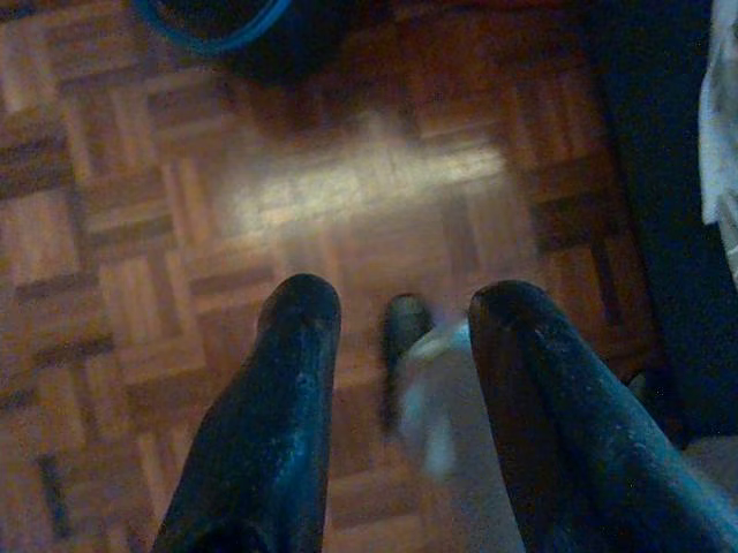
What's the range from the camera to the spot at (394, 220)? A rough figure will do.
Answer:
Approx. 66 centimetres.
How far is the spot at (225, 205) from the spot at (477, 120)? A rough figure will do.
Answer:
Approx. 38 centimetres.
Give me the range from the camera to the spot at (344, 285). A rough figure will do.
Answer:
Approx. 66 centimetres.
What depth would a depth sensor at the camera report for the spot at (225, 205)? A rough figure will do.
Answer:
Approx. 66 centimetres.
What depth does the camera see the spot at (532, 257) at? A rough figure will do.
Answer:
Approx. 65 centimetres.
